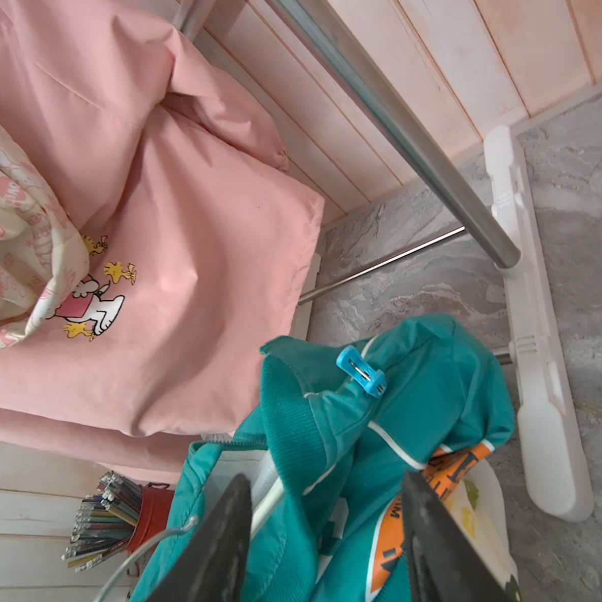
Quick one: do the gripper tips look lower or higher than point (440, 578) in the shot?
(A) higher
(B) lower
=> A
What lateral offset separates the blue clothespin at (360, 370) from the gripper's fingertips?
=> Right: 0.6 in
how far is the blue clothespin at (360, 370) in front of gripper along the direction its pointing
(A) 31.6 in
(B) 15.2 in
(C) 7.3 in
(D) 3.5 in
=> D
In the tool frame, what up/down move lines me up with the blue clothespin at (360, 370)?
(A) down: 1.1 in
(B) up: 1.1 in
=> A
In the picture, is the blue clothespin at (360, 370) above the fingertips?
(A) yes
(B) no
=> A
